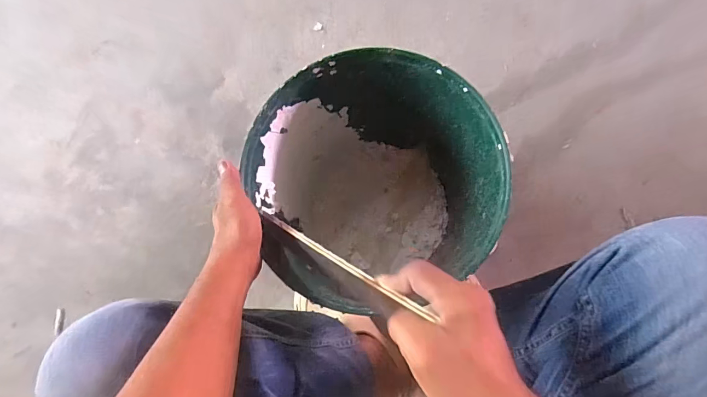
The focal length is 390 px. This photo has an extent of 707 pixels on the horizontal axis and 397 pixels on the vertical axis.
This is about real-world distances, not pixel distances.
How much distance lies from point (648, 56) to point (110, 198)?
3.497 feet

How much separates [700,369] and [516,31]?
2.124 ft

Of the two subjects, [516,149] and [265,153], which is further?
[516,149]

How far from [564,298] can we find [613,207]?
407 millimetres

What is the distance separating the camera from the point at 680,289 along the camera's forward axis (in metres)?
0.31

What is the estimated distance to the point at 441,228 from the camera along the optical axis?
71.0 centimetres

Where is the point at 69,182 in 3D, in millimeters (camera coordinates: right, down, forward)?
(-601, -34, 818)

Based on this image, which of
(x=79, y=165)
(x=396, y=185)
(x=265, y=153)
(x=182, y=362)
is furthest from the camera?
(x=79, y=165)

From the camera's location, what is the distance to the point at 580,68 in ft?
2.37

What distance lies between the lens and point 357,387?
554 millimetres

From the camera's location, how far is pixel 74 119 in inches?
32.62

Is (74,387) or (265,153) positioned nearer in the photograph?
(74,387)

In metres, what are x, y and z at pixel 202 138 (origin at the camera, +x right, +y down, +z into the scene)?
(-0.311, -0.123, 0.794)

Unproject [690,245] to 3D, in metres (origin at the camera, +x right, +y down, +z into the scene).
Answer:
(0.275, 0.039, 0.315)

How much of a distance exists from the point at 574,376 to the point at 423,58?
36.0 cm

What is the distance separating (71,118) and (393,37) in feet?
2.31

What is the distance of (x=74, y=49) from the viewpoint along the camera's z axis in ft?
2.69

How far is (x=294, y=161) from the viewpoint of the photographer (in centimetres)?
71.5

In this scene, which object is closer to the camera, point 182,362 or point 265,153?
point 182,362

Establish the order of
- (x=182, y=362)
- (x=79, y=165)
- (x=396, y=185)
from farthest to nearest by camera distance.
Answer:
(x=79, y=165) → (x=396, y=185) → (x=182, y=362)

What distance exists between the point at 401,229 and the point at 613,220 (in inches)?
15.09

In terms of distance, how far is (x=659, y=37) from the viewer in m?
0.69

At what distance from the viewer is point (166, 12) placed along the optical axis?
2.658 feet
